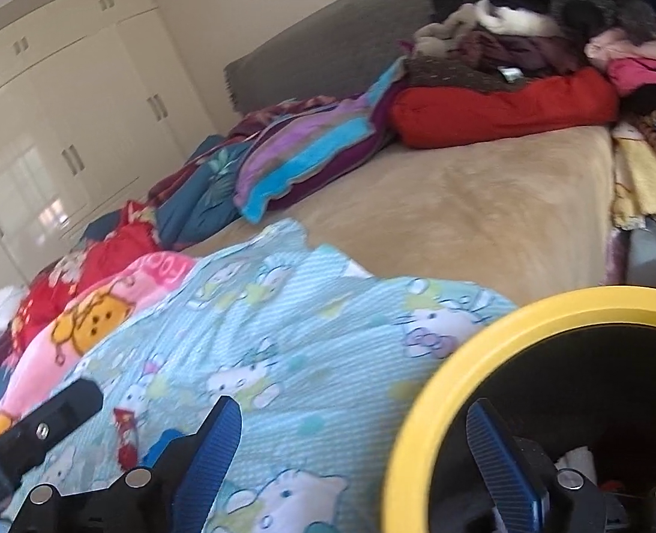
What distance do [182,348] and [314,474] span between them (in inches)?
11.55

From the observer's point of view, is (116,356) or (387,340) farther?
(116,356)

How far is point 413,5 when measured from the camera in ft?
3.832

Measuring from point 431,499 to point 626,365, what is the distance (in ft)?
0.592

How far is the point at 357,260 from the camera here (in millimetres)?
467

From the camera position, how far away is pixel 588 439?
0.254 m

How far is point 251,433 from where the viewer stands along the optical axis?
11.16 inches

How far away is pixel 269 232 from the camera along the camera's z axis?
0.706 m

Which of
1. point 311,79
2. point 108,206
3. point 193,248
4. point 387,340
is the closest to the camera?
point 387,340

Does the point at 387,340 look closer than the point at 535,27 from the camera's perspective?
Yes

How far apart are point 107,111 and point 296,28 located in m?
1.691

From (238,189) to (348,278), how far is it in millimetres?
527

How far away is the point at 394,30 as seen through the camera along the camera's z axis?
1.285m

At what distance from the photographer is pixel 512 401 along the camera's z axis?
227mm

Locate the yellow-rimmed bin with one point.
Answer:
(597, 299)

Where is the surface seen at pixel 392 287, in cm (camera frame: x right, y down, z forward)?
(6.2, 1.9, 34.8)

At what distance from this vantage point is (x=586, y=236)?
46.5 centimetres

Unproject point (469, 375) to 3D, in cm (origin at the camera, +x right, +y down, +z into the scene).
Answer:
(9.0, 6.9, 21.6)
